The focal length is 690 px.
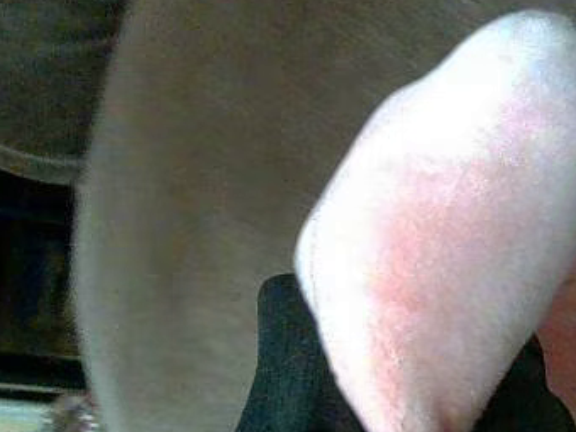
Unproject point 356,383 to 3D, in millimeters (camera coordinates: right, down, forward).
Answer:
(6, 15, 59)

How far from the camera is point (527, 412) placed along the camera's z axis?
59mm

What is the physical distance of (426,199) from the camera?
0.062m

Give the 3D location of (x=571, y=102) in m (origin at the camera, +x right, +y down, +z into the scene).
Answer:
(0.027, -0.011, 0.064)

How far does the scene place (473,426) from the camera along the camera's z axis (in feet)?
0.195

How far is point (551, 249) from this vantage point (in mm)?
63

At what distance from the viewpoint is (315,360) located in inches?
2.42

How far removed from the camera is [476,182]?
61 millimetres

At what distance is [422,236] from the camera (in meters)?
0.061

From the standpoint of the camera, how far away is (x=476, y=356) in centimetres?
6.0

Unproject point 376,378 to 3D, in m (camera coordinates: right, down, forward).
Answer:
(0.008, 0.014, 0.059)

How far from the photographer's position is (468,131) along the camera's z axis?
0.207 ft
